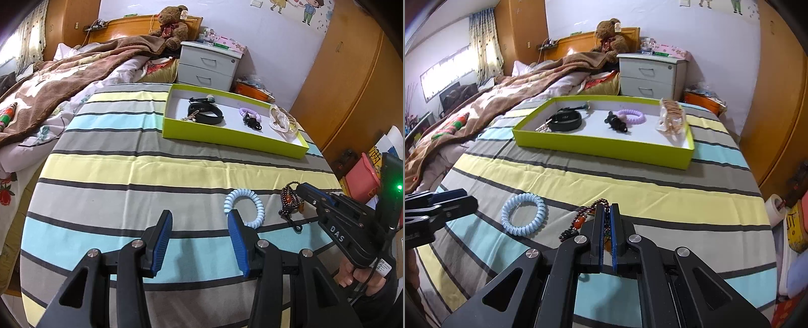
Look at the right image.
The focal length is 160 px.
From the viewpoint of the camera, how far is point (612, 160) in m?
0.201

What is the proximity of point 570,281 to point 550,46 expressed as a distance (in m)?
2.272

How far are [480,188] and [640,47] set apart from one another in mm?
1438

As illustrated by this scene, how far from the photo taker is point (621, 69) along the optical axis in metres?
0.889

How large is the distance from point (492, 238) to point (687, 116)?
38.9 centimetres

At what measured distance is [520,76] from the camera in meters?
1.145

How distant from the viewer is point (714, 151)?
0.202m

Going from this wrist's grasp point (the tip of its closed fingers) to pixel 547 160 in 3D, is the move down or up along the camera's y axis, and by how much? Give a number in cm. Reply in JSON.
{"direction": "up", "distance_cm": 4.9}

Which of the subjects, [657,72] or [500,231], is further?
[657,72]

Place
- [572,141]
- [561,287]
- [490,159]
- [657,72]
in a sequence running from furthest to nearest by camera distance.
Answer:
[657,72], [490,159], [572,141], [561,287]

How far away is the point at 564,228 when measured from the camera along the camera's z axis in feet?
0.454

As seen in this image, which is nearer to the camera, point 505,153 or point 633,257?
point 633,257

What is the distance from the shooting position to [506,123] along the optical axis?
32.7 cm

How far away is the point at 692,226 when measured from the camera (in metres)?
0.128

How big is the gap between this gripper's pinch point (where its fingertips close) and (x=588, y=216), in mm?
25

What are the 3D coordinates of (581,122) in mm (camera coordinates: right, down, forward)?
(-43, -85, 273)

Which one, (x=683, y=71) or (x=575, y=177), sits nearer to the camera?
(x=575, y=177)

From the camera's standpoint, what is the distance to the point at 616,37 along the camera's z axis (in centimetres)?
87.3

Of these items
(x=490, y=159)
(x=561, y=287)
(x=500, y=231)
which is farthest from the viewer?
(x=490, y=159)

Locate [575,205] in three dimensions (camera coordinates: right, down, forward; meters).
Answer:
(-0.031, 0.038, 0.157)

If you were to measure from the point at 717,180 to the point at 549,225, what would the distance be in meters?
0.206

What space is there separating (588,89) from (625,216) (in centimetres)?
88.6

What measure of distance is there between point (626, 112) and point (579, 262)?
277mm

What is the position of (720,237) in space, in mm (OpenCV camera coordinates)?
(116, 69, 113)

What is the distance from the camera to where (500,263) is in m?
0.107

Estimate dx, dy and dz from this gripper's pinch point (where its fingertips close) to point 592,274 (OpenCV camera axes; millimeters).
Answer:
(-12, 50, -22)

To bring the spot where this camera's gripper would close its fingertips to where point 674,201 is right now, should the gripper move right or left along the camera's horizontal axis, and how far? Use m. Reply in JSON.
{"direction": "right", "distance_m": 0.071}
